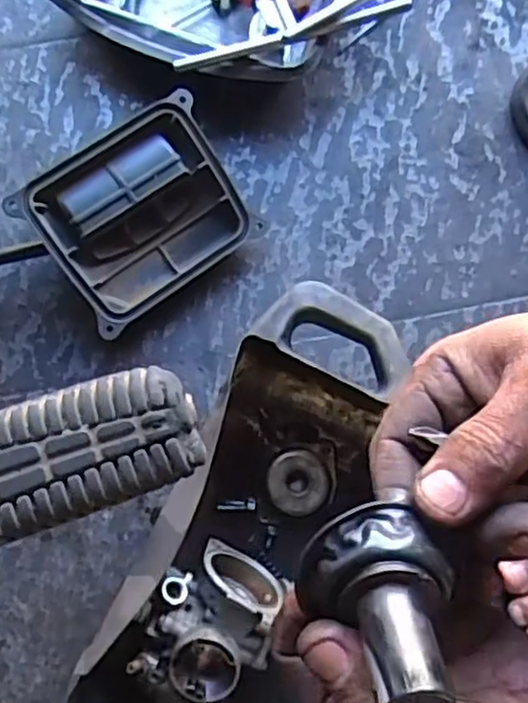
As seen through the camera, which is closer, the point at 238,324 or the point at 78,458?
the point at 78,458

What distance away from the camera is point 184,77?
551mm

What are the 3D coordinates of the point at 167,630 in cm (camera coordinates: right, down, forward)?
(-6.0, 17.2, 43.3)

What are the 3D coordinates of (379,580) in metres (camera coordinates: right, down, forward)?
(0.036, 0.071, 0.220)

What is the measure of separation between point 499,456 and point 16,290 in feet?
1.41

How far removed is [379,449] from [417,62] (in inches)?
18.08

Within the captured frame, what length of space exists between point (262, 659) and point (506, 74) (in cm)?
51.0

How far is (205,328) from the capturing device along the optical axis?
0.55 metres

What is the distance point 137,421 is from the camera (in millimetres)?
226

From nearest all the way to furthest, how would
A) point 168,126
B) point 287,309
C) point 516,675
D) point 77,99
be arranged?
point 516,675 < point 287,309 < point 168,126 < point 77,99

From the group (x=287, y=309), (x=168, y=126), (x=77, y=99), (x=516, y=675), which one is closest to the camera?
(x=516, y=675)

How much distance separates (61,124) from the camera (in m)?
0.57

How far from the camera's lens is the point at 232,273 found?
558 mm

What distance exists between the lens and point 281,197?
1.883 ft

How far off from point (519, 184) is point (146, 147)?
308 mm

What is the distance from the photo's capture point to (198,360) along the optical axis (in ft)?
1.79

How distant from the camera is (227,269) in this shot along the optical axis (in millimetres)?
558

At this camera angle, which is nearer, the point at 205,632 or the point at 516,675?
the point at 516,675

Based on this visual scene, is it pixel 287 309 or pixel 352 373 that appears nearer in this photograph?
pixel 287 309

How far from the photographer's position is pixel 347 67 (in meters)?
0.60

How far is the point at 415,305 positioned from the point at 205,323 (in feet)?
0.55

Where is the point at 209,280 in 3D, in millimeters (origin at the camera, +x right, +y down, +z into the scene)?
(-44, -57, 555)

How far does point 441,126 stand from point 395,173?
0.199ft
